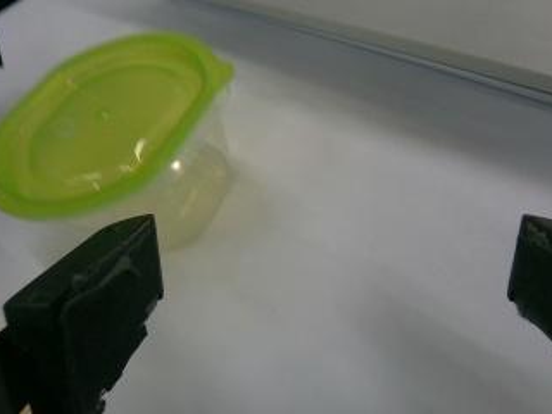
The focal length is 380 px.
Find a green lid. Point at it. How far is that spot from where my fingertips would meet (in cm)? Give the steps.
Where the fingertips would meet: at (330, 235), depth: about 11.2 cm
Green lid: at (95, 131), depth: about 16.4 cm
Forward = object depth - fingertip depth = 16.4 - 11.2 = 5.2 cm
Right of the fingertips: about -9.9 cm
Down from the fingertips: about -4.2 cm
Total distance = sqrt(forward^2 + right^2 + down^2) = sqrt(5.2^2 + (-9.9)^2 + (-4.2)^2) = 11.9 cm
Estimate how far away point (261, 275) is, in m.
0.17
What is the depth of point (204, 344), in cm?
15.7
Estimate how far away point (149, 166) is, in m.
0.14
